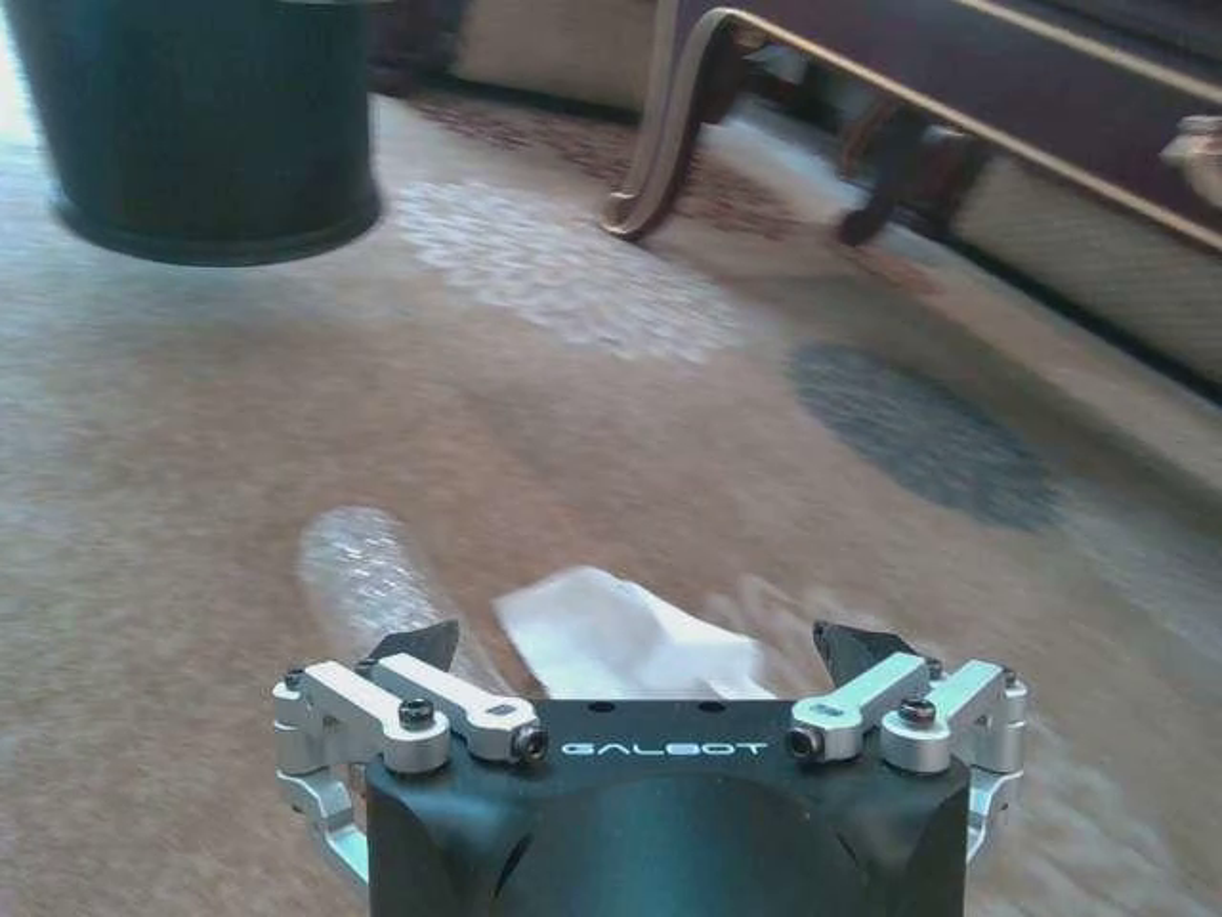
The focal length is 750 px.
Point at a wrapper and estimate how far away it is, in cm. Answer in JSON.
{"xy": [621, 640], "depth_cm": 44.5}
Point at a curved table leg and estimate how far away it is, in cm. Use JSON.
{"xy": [669, 134], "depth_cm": 99.2}
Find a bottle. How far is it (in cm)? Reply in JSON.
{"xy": [373, 575], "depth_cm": 38.4}
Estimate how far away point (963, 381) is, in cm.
113.2
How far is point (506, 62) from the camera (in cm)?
135.6
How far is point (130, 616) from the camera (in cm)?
37.1
